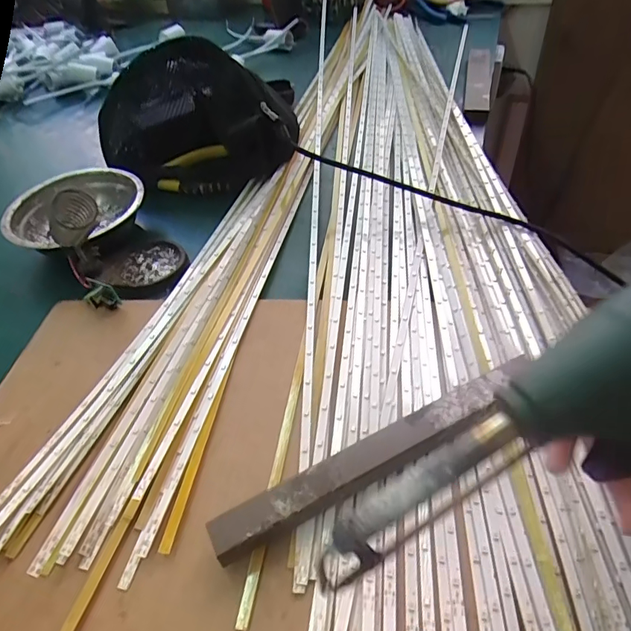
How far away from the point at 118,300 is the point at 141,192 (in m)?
0.122

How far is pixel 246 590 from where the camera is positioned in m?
0.236

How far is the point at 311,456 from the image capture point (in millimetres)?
286

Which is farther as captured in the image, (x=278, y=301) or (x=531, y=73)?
(x=531, y=73)

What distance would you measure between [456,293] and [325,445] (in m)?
0.165

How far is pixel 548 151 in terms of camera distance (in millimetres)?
969

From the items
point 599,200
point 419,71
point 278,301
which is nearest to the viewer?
point 278,301

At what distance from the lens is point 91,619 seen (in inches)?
9.26

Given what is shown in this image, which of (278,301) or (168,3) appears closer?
(278,301)

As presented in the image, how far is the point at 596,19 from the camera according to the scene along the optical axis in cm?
64.9

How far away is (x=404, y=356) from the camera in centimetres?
33.4

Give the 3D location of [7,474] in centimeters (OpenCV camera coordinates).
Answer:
(-19.0, 9.8, 29.1)

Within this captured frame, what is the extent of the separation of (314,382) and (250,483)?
79mm

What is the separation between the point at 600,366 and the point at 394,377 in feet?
0.537

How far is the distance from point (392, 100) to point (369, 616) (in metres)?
0.542

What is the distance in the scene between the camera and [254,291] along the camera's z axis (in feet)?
1.269

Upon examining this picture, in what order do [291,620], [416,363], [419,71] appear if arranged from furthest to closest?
[419,71] → [416,363] → [291,620]

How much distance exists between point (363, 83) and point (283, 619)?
24.36 inches

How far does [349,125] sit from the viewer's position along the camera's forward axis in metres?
0.559

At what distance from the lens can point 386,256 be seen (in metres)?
0.408

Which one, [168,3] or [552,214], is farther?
[552,214]

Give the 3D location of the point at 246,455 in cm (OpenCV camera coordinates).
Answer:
(-4.2, 8.6, 28.8)

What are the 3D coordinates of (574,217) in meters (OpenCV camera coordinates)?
(0.637, -0.242, 1.152)
